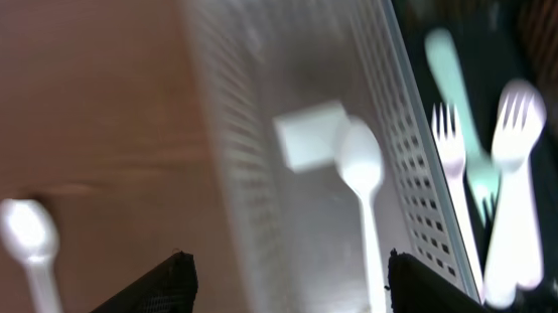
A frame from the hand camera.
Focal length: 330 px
true distance the spot at (x=218, y=111) to the spot at (x=388, y=104)	153 mm
depth reading for the spot at (x=218, y=111)	309 mm
further back: the spot at (x=496, y=24) or the spot at (x=76, y=11)	the spot at (x=76, y=11)
the spot at (x=496, y=24) to the spot at (x=76, y=11) dist	400 mm
depth reading for the spot at (x=350, y=216)	282 mm
